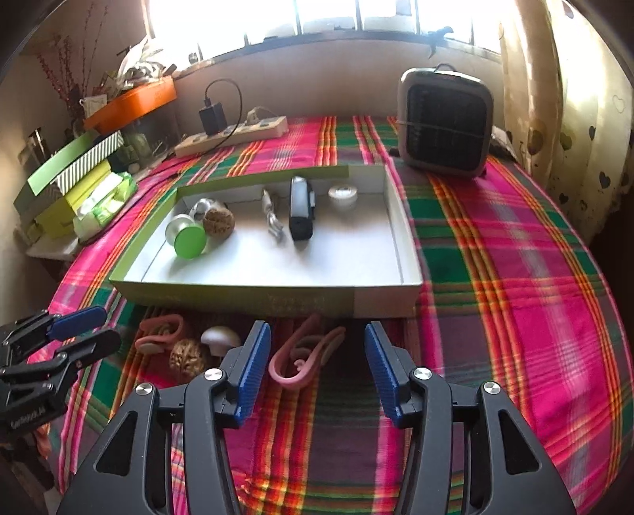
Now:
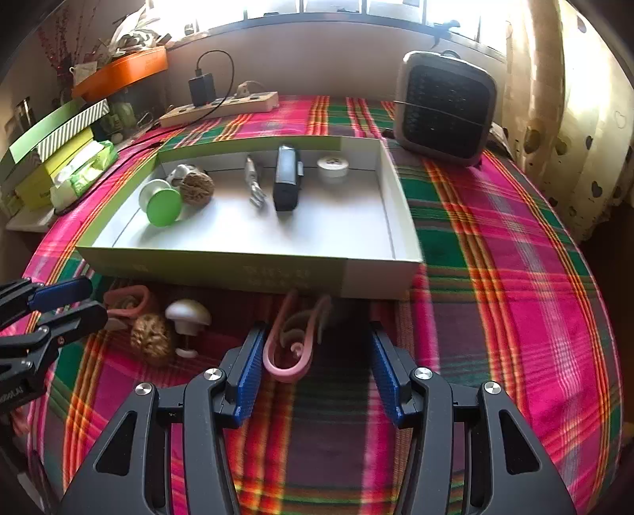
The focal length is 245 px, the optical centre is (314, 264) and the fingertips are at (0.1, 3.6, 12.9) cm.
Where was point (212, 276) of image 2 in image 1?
[240, 305]
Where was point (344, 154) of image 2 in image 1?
[352, 181]
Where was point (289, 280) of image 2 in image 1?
[307, 306]
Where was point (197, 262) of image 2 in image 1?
[225, 294]
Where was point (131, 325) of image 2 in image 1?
[169, 349]
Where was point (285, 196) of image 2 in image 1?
[300, 227]
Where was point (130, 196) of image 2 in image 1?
[156, 230]
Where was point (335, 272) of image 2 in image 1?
[348, 298]
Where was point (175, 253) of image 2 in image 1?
[205, 287]
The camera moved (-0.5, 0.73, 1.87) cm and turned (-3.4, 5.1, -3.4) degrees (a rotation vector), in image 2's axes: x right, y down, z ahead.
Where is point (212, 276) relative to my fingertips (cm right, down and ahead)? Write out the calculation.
Same point in image 1: (240, 305)
Lens distortion: small
Without the rotation = (240, 305) rotated by (3.4, -5.1, 3.4) degrees = (214, 286)
Shift in y = 286 - 276 = 10 px
Pixels from centre = 286 - 264 = 22 px
Depth = (focal length * move down - pixels from centre * move ahead) / shift = (245 * 0.73 - 22 * 1.87) / 10 = (178.85 - 41.14) / 10 = 137.71 / 10 = 13.8 cm
Right of the camera ≈ -6.1 cm
Down from the camera ≈ 0.7 cm
From the fingertips = (right, down, depth) - fingertips = (-6.1, 0.7, 13.8) - (0.1, 3.6, 12.9) = (-6.2, -2.9, 0.9) cm
Between the fingers? no
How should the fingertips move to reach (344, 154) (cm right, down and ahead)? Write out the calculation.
Same point in image 1: (352, 181)
Lens distortion: too large to triangulate
Estimated depth ≈ 21.0 cm
Right of the camera ≈ 2.8 cm
Down from the camera ≈ -10.2 cm
From the fingertips = (right, down, depth) - fingertips = (2.8, -10.2, 21.0) - (0.1, 3.6, 12.9) = (2.7, -13.8, 8.1) cm
Between the fingers? no
